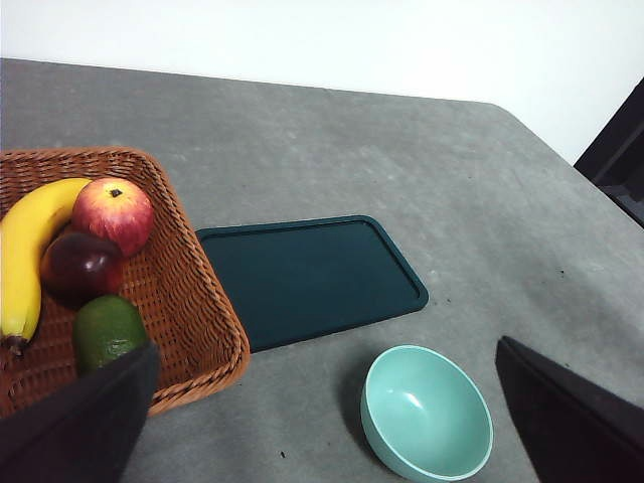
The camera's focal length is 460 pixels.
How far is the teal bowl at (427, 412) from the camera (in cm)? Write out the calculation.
Real size ≈ 12.2 cm
Edge pixels: (360, 414), (490, 414)
Size in pixels = 490 − 360 = 130 px
Depth = focal length × real size / size in pixels = 460 × 12.2 / 130 = 43.2 cm
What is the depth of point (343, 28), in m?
0.835
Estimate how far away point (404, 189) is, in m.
0.749
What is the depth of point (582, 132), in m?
1.491
